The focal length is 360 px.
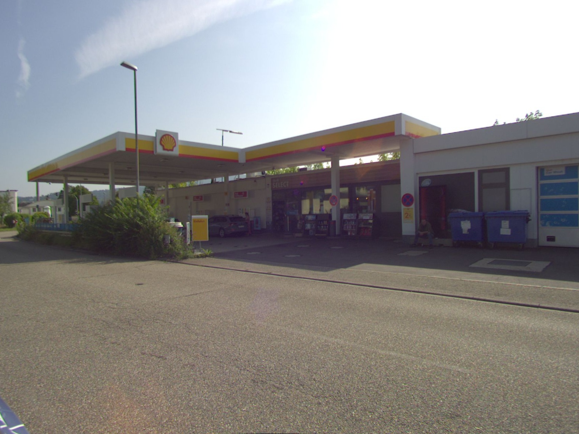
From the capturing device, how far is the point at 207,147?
65.5 feet

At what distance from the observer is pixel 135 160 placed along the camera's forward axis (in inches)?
779

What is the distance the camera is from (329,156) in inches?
768

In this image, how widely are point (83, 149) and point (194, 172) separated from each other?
729cm

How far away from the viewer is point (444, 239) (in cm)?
1431

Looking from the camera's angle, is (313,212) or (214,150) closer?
(214,150)

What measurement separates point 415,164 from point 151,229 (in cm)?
1124

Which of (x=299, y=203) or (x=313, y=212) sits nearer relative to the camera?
(x=299, y=203)

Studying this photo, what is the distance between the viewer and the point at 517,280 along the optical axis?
848 centimetres

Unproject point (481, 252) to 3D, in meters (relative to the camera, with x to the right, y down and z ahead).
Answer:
(6.60, 1.20, 12.77)

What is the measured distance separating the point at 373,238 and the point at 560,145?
8.59 metres

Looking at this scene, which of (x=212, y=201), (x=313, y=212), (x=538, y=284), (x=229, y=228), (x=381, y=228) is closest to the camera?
(x=538, y=284)

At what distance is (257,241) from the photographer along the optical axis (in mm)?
22291

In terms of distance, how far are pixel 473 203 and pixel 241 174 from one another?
17.2 m

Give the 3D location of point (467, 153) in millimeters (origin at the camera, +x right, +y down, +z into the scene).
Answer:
(6891, -2404, 14327)

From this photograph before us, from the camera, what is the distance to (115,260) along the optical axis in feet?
47.9

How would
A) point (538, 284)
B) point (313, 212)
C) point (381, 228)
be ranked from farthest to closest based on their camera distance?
point (313, 212) > point (381, 228) > point (538, 284)

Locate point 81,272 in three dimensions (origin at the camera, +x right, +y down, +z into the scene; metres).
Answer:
(-6.47, 1.69, 10.96)

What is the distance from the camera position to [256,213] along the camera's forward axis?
26.1m

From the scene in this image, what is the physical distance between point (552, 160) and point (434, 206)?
13.1 feet

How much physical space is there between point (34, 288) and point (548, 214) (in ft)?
52.1

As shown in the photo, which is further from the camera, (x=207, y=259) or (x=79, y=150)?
(x=79, y=150)

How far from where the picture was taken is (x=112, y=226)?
1573 centimetres
